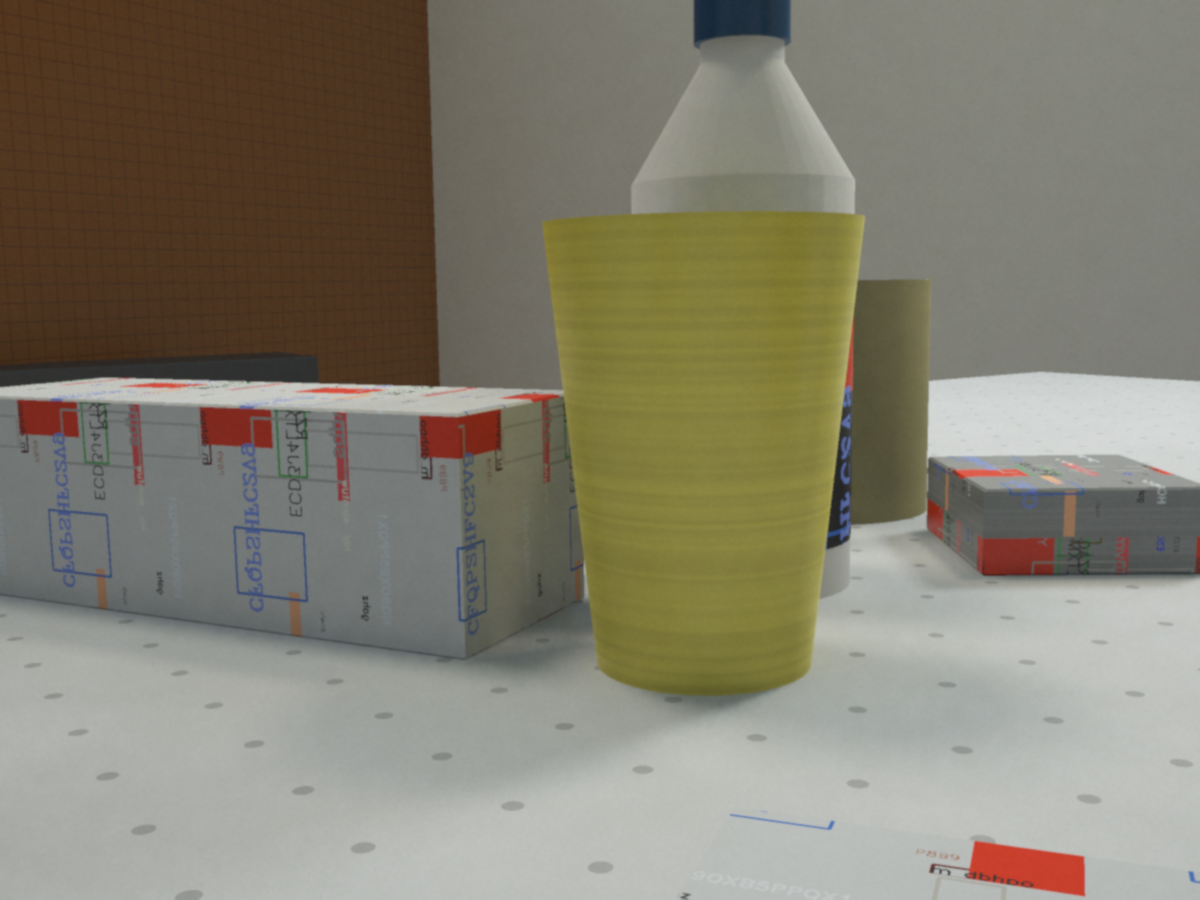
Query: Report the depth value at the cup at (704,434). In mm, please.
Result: 275
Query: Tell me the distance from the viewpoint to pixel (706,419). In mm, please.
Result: 274
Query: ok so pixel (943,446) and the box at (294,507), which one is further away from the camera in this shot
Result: pixel (943,446)
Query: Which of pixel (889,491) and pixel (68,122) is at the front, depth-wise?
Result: pixel (889,491)
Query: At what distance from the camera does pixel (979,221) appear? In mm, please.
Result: 3704
